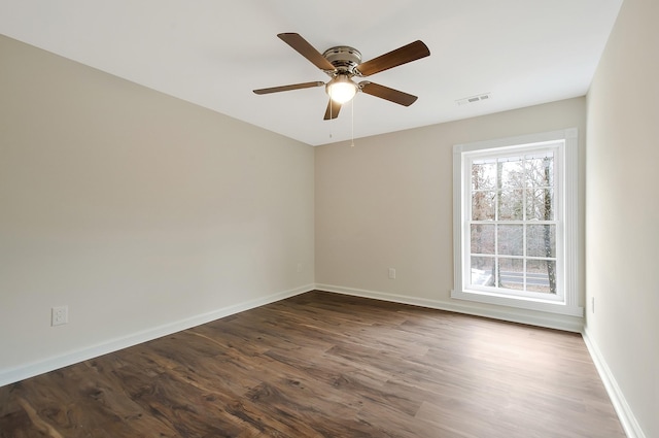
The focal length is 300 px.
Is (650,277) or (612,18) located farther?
(612,18)

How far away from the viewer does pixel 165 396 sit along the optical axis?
6.23 feet

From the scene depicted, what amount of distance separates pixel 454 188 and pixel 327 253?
2.10 meters

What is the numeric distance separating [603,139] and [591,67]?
0.66m

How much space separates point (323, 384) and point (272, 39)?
7.85 ft

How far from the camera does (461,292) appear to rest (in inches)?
140

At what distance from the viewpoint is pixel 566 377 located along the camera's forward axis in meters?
2.10

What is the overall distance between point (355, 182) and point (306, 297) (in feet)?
6.00

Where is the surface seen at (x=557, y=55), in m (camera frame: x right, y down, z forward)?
(1.71, -1.22, 2.22)

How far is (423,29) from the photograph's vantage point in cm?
192

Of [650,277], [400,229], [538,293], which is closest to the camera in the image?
[650,277]

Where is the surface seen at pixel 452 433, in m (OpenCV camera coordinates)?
(0.65, 1.13, 1.56)

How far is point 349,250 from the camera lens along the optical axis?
4477 millimetres

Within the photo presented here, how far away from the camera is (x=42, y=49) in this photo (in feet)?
7.14

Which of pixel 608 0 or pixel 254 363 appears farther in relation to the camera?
pixel 254 363

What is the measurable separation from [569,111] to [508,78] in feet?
3.18

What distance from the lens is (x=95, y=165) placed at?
2.44 m

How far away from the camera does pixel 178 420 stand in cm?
167

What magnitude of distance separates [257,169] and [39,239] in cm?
224

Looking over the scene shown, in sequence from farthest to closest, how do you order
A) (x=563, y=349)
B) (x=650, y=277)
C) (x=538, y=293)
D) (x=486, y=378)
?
(x=538, y=293) → (x=563, y=349) → (x=486, y=378) → (x=650, y=277)

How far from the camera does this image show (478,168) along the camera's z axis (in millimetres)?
3631

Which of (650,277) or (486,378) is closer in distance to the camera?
(650,277)

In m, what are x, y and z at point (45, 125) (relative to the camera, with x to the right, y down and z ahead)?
(-2.10, -0.69, 2.19)
